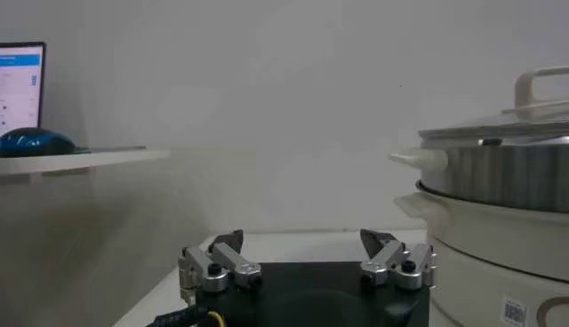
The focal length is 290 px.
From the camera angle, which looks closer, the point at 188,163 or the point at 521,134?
the point at 521,134

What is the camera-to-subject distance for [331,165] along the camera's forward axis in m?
0.670

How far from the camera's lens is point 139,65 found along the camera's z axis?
0.691 m

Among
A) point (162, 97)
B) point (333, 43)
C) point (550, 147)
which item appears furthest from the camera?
point (162, 97)

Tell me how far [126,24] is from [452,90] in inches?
29.96

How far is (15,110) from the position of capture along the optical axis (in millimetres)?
623

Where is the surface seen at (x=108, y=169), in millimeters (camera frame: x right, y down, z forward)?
(-444, 7, 718)

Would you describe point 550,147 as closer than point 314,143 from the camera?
Yes

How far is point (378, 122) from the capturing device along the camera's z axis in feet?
2.137

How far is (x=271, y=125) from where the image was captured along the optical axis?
2.214 feet

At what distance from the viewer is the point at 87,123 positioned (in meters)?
0.715

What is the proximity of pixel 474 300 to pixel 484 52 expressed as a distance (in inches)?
21.47

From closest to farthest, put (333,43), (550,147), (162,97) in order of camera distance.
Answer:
(550,147) → (333,43) → (162,97)

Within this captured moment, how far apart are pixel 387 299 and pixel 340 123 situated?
0.550m

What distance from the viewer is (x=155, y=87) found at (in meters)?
0.693

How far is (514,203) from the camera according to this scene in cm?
25.1

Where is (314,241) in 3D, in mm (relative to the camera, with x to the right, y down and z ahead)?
(57, 159, 620)

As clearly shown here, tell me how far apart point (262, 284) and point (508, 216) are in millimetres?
233

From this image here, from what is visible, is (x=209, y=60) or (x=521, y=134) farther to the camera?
(x=209, y=60)

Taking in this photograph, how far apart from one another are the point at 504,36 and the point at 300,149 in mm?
488

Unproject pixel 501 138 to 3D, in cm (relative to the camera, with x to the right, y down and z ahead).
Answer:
(18.9, -2.5, 25.4)

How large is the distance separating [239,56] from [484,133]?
54.2 centimetres

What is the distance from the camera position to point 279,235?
0.669 metres
